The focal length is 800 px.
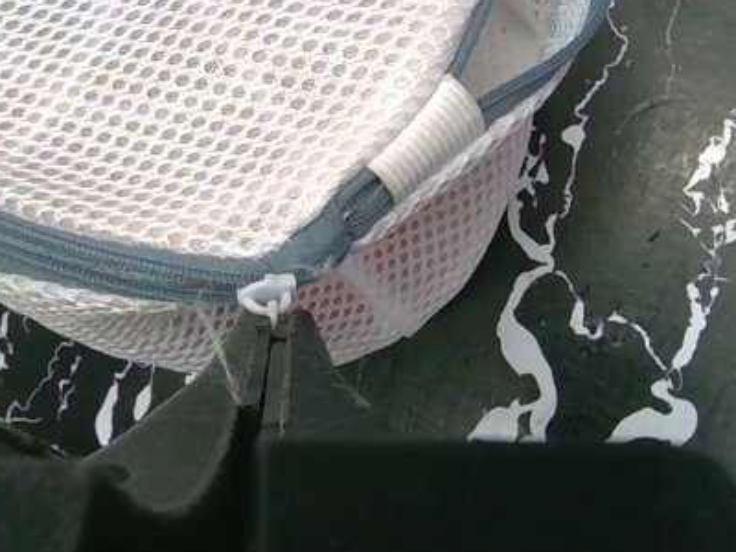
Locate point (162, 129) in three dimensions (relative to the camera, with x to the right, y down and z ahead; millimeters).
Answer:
(-41, -29, 155)

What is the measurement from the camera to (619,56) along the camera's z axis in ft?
0.83

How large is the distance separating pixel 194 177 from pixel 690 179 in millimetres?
160

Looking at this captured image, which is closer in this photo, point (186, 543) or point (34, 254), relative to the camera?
point (186, 543)

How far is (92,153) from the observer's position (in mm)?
156

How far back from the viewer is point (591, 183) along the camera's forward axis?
255 mm

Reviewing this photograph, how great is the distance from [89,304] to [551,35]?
10.4 cm

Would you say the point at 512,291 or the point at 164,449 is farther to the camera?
the point at 512,291

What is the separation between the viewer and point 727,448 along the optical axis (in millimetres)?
240

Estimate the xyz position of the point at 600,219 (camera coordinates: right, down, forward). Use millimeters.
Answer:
(72, -18, 253)

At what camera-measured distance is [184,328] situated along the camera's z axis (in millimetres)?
161

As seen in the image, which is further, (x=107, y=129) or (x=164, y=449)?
(x=107, y=129)

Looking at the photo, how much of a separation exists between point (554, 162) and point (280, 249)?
142mm

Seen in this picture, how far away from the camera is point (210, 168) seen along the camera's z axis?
0.496 feet

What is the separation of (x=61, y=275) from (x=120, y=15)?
0.188 ft

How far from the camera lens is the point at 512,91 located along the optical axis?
0.15 meters

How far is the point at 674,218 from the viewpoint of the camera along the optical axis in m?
0.25

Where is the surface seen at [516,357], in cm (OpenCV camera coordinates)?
(4.7, 2.6, 26.2)

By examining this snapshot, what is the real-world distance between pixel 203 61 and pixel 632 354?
16.1cm

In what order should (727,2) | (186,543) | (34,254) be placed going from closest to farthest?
(186,543)
(34,254)
(727,2)

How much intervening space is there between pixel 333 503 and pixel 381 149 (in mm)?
118

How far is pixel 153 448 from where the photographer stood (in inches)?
3.20

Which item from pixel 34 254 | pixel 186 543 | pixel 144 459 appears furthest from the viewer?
pixel 34 254
